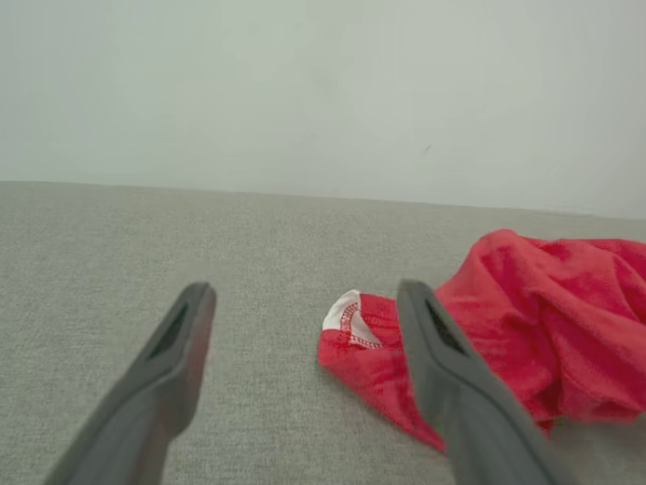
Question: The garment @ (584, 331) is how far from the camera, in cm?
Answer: Around 19.2 cm.

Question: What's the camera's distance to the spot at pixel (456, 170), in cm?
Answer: Roughly 71.0 cm from the viewpoint.

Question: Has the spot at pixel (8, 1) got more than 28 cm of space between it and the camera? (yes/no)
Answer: Yes.

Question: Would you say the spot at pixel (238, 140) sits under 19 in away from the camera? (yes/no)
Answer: No.

